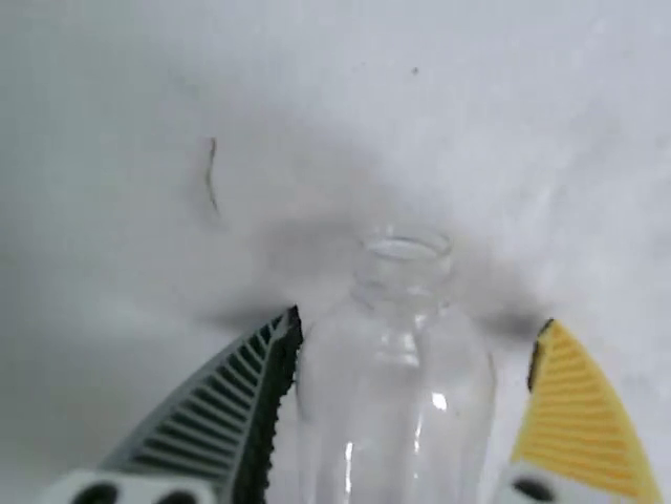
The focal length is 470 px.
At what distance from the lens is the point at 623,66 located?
0.106 m

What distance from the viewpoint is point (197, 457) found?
0.272 ft

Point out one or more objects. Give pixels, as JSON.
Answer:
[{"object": "uncapped bottle", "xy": [403, 358]}]

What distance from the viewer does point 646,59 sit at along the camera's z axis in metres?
0.105

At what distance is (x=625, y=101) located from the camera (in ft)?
0.356

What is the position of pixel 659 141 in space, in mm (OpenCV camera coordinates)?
(76, -26, 112)

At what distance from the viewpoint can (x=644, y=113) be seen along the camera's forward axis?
109 millimetres

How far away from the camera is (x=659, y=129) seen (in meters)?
0.111

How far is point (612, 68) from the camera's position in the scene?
10.6 cm

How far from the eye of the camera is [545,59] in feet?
0.344

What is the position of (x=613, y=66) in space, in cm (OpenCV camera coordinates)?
(6.2, -4.2, 10.6)
